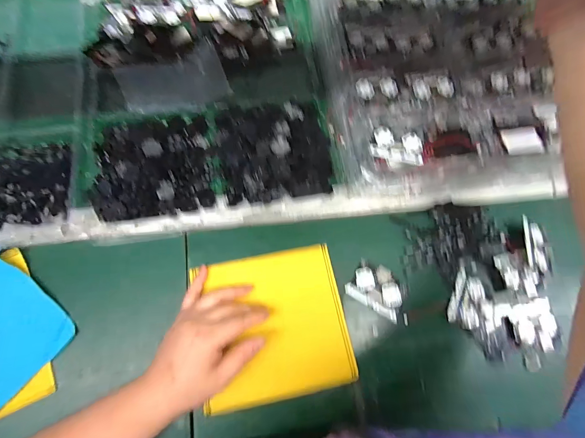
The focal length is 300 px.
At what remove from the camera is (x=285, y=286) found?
0.359 metres

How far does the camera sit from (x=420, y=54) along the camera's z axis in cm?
43.0

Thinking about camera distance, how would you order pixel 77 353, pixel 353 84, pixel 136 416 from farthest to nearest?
pixel 353 84 > pixel 77 353 > pixel 136 416

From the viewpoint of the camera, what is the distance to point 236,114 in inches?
15.59

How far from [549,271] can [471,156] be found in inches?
6.87

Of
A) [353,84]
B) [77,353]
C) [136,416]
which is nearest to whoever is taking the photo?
[136,416]

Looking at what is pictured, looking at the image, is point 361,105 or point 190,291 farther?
point 361,105

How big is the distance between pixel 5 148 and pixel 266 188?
0.345 m

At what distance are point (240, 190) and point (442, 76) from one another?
0.314 meters

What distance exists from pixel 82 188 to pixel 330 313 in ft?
1.124

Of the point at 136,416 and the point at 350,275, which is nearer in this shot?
the point at 136,416

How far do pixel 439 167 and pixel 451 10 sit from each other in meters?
0.279

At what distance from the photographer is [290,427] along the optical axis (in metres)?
0.322

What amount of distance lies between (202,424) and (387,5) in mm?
609

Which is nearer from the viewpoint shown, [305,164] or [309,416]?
[309,416]

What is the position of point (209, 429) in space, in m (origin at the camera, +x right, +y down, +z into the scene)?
(-0.089, 0.223, 0.310)

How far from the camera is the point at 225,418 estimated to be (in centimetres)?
31.7

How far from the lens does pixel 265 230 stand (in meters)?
0.380

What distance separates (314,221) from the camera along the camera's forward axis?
38.7 cm

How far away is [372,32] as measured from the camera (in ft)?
1.416

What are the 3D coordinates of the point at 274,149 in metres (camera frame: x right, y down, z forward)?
(-0.025, -0.090, 0.382)

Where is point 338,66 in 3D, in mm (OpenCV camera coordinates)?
(61, -206, 405)

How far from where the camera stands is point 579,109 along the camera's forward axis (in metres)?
0.294
